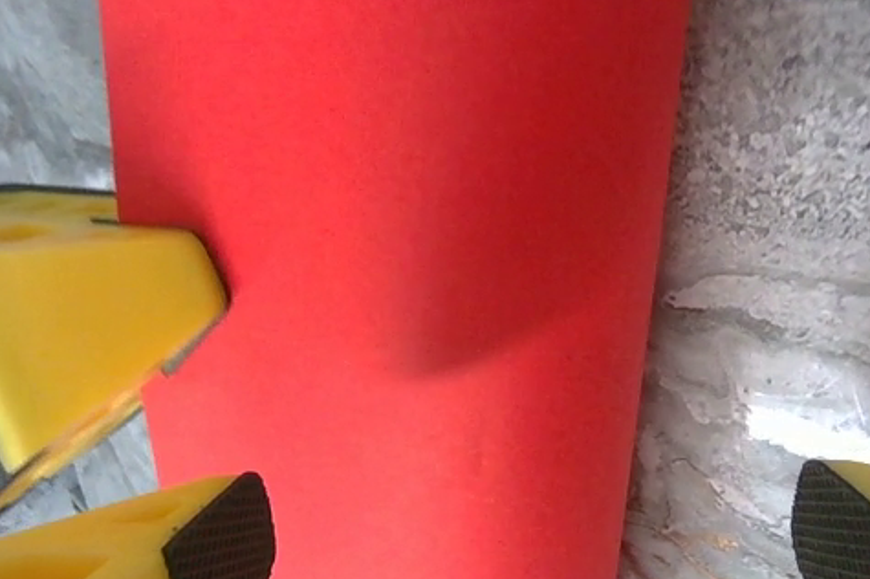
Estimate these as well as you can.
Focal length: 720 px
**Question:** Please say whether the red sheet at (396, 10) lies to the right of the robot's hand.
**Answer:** no

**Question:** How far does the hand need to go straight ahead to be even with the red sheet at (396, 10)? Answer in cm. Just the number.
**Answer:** 2.9

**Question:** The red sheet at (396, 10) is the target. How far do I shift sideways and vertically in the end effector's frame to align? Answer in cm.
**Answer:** 1.8 left, 5.8 up

